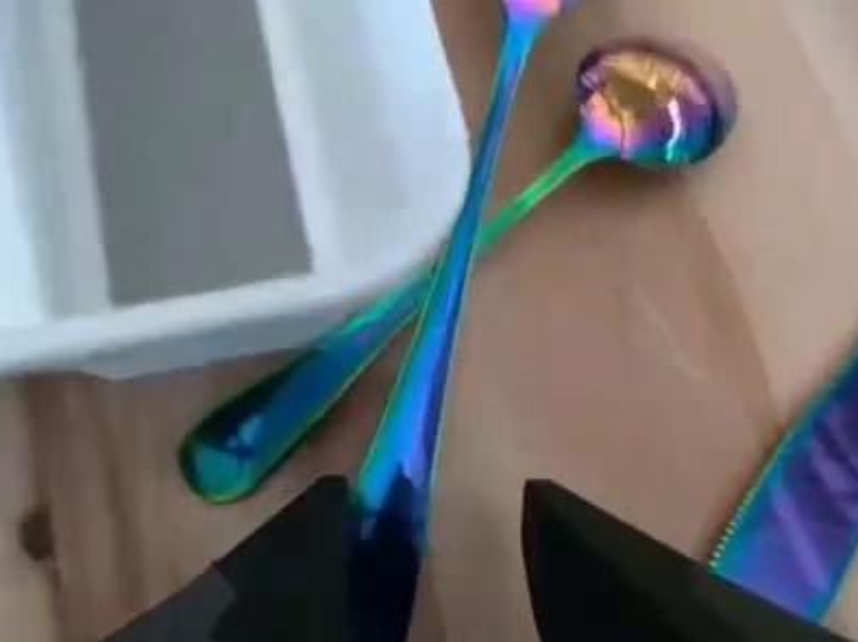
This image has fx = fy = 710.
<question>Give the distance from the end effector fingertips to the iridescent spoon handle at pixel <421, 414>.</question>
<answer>Roughly 1.6cm.</answer>
